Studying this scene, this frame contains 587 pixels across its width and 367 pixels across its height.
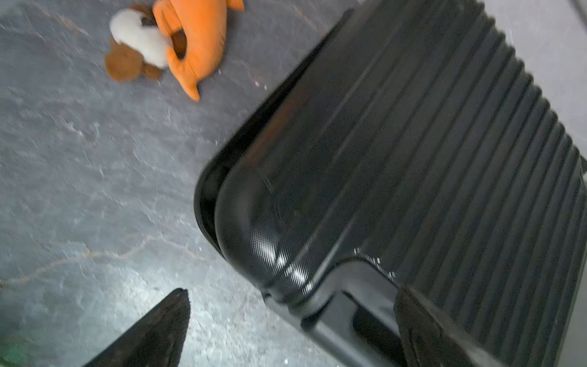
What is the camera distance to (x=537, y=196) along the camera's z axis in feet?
0.86

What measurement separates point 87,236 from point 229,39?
0.33 metres

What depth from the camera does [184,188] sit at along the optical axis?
0.32 m

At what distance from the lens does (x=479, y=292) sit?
221 mm

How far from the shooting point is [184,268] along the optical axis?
31.6cm

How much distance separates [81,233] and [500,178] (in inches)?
19.42

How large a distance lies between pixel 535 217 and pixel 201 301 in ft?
1.41

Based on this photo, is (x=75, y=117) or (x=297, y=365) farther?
(x=297, y=365)

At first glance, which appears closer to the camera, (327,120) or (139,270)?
(327,120)

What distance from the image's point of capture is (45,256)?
0.878 ft

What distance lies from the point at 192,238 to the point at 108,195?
11.6cm

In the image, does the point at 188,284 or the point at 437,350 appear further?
the point at 188,284

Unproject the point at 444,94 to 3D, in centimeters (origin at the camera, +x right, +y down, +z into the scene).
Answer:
(15.5, -8.5, 22.8)

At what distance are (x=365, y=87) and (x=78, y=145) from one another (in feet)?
1.15

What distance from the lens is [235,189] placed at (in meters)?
0.17

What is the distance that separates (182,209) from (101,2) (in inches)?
11.28

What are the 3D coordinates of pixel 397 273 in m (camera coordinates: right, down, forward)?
(0.088, 0.071, 0.192)

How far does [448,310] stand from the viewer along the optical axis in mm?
207

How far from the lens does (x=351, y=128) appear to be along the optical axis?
0.625 feet

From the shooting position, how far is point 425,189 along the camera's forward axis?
0.689 feet

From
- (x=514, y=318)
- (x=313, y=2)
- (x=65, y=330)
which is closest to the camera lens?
(x=514, y=318)

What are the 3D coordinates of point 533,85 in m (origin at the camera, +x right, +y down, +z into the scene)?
(0.303, -0.116, 0.280)

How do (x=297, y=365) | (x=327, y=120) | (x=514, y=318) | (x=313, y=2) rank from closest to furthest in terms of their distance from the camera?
1. (x=327, y=120)
2. (x=514, y=318)
3. (x=297, y=365)
4. (x=313, y=2)
